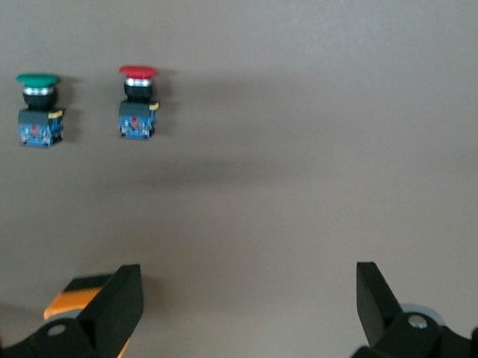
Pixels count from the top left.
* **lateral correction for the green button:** Left
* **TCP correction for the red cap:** Left by 127 mm, up by 100 mm
